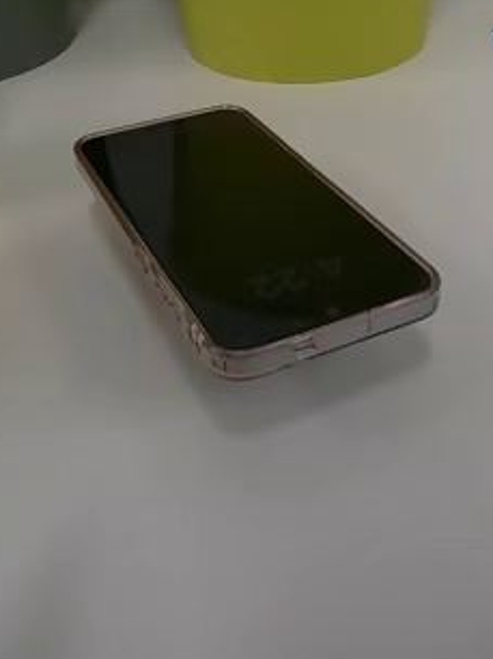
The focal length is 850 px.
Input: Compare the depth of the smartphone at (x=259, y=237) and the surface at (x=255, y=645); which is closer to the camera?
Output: the surface at (x=255, y=645)
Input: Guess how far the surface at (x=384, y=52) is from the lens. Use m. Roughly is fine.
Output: 0.48 metres
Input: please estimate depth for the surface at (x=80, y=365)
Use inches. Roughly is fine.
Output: 12 inches
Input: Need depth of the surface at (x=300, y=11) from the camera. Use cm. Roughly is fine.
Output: 45 centimetres
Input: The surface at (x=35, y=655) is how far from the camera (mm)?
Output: 220 millimetres
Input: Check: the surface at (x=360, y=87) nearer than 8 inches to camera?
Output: no
